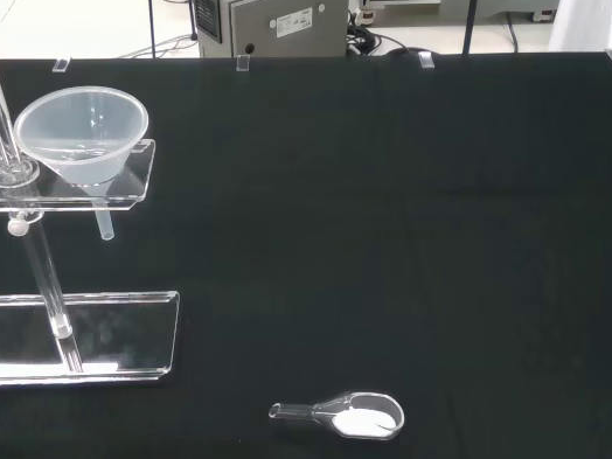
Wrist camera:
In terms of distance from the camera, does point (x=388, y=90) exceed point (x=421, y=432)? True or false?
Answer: true
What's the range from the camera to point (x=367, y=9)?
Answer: 278.7 cm
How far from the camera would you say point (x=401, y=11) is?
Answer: 282.3 cm
